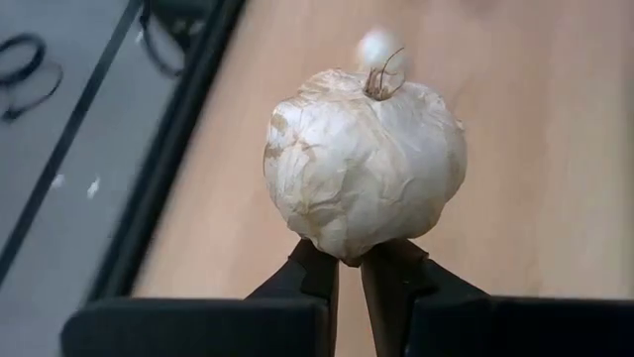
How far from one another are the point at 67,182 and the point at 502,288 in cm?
154.8

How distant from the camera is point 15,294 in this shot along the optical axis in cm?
114.3

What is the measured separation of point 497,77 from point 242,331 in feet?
0.851

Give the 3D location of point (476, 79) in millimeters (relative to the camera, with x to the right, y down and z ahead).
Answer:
(116, -75, 235)

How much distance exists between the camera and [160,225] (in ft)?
0.771

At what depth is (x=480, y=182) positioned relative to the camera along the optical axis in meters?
0.213

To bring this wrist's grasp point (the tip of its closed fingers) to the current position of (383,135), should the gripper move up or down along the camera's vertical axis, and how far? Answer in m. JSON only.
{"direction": "up", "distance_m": 0.028}

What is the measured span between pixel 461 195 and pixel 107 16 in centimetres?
189.0

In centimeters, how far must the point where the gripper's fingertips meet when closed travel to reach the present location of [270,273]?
12.0

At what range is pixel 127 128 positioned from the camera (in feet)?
4.250

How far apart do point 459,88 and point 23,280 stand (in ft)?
5.103

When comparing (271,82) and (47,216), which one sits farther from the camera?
(47,216)

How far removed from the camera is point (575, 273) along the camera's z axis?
0.621 ft

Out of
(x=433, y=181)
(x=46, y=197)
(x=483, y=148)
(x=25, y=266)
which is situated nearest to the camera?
(x=433, y=181)

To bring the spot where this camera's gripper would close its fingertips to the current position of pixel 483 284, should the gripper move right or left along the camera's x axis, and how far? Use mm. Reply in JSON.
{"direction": "right", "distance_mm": 90}

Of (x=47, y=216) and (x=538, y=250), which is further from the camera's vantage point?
(x=47, y=216)

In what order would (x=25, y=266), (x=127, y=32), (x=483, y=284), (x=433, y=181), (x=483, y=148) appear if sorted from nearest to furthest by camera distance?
(x=433, y=181)
(x=483, y=284)
(x=483, y=148)
(x=25, y=266)
(x=127, y=32)

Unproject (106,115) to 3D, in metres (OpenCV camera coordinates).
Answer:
(-0.896, -0.278, 1.337)

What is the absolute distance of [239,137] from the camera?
248mm

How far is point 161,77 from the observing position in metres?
1.337

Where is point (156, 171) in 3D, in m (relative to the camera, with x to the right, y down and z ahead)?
(-0.117, -0.008, 0.230)

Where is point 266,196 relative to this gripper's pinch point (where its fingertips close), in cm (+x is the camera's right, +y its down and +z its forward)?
(-4.8, -0.8, 12.1)

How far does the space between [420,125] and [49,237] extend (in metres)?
1.556

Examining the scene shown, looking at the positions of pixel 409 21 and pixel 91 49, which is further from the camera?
pixel 91 49

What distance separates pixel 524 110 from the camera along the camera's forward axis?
224 millimetres

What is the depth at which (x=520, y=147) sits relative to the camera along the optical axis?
21.6 centimetres

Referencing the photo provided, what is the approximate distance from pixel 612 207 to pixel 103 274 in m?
0.328
